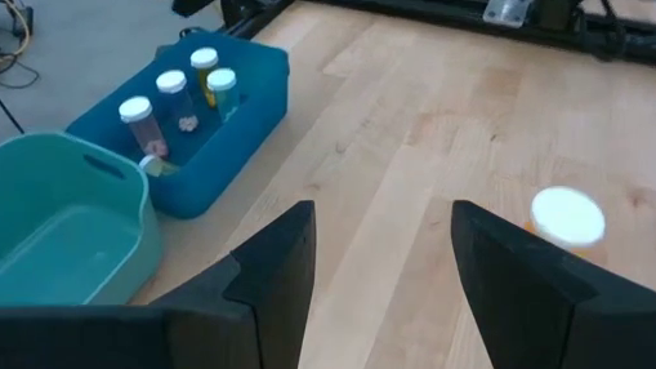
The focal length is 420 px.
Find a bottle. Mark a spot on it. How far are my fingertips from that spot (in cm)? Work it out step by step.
Where the fingertips would meet: pixel (386, 221), depth ≈ 11.0 cm
Bottle: pixel (170, 81), depth ≈ 39.2 cm
Forward = object depth − fingertip depth = 39.2 − 11.0 = 28.2 cm
Right of the fingertips ≈ -17.7 cm
Down from the fingertips ≈ -8.2 cm
Distance = √(forward² + right² + down²) = √(28.2² + (-17.7)² + (-8.2)²) = 34.3 cm
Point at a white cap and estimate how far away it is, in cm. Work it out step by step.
Pixel: (566, 214)
Edge pixels: (531, 218), (603, 218)
Apparent size = 603 − 531 = 72 px
True size ≈ 4.5 cm
Depth = focal length × true size ÷ apparent size = 420 × 4.5 ÷ 72 = 26.2 cm
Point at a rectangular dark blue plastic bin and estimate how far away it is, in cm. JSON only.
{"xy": [210, 151], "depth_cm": 33.6}
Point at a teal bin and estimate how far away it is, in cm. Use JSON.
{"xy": [48, 240], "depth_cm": 34.1}
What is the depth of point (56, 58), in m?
2.09
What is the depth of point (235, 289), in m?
0.06
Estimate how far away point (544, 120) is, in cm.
42.9
